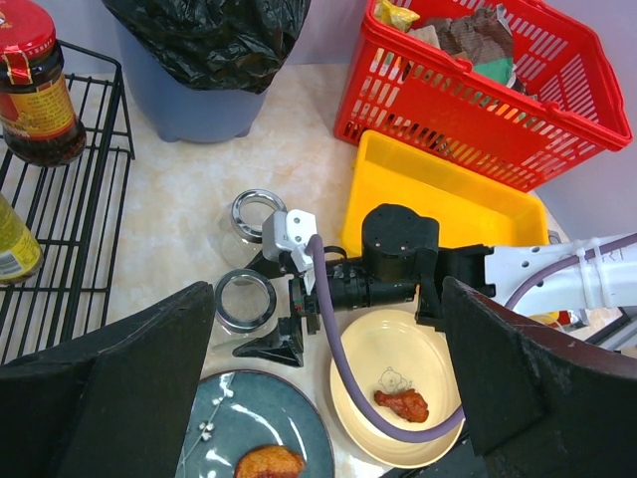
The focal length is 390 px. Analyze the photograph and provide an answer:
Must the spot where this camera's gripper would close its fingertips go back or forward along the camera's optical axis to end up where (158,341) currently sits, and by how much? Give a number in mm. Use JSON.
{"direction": "back", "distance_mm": 47}

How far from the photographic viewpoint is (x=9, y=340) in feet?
1.361

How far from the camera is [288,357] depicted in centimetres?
41.8

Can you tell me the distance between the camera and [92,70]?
62.5 centimetres

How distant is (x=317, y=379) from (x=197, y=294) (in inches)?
16.12

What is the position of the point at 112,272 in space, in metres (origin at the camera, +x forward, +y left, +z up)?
(0.486, 0.265, -0.041)

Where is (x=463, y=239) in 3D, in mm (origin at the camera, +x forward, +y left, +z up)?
(703, -253, 0)

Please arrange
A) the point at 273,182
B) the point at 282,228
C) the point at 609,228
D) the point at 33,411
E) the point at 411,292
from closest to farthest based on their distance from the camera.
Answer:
1. the point at 33,411
2. the point at 282,228
3. the point at 411,292
4. the point at 273,182
5. the point at 609,228

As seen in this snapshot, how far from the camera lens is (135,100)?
22.28 inches

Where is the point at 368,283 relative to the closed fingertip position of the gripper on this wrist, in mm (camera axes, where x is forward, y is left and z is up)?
(233, -43, -24)

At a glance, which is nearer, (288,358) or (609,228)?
(288,358)

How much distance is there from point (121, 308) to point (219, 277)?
12.4cm

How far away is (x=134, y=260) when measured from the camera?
0.502m

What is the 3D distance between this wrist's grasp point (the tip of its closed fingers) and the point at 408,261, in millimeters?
205

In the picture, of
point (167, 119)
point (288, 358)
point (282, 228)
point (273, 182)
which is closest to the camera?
point (282, 228)

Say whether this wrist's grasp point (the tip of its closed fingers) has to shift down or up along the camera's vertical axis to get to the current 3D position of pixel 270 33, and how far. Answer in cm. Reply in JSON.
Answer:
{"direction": "up", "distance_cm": 22.8}

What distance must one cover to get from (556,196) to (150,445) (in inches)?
38.60

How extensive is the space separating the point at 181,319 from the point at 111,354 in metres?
0.036

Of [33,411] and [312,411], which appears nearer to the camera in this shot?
[33,411]

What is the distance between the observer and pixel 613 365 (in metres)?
0.068

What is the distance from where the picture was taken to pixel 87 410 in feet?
0.237

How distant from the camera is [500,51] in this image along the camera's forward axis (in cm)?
67.4

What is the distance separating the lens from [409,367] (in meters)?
0.548

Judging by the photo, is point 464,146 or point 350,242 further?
point 464,146

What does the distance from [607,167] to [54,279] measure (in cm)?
96.0

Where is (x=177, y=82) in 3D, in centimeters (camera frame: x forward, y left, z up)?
(46.4, 17.5, 18.9)

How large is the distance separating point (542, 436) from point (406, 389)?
488 mm
